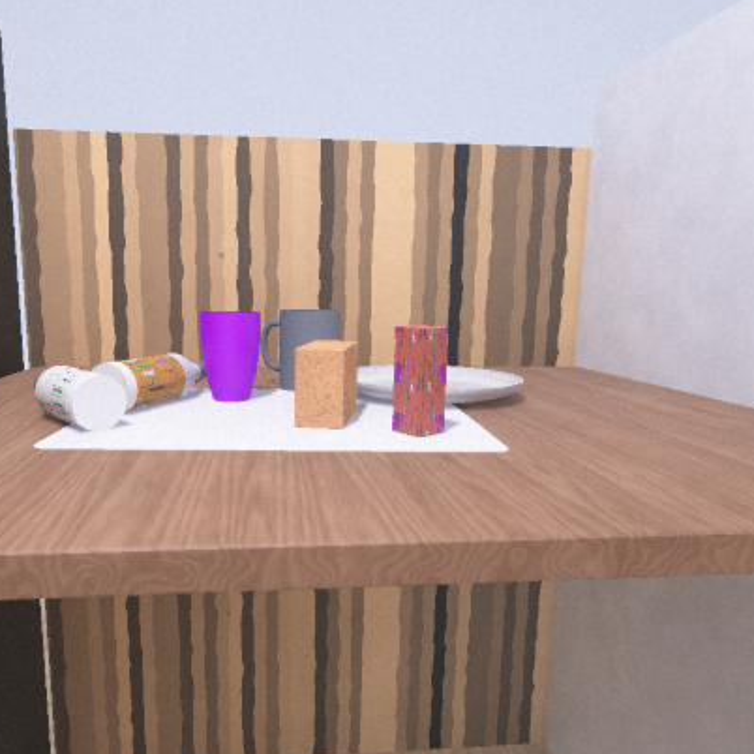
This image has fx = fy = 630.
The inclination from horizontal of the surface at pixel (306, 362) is 90 deg.
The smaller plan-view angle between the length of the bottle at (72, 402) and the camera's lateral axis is 41 deg.
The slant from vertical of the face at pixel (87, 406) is 0 deg.
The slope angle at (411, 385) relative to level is 90 deg.
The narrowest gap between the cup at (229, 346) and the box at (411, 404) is 22.7 centimetres.
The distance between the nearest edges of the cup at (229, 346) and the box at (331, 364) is 8.7 centimetres.
